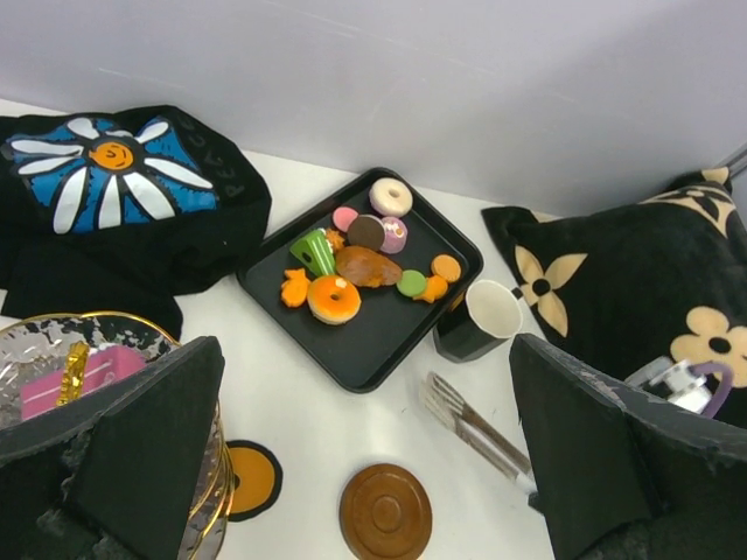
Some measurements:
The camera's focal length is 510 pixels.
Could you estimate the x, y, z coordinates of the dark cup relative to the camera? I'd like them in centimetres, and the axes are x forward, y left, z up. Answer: 61.7, -12.9, -4.9
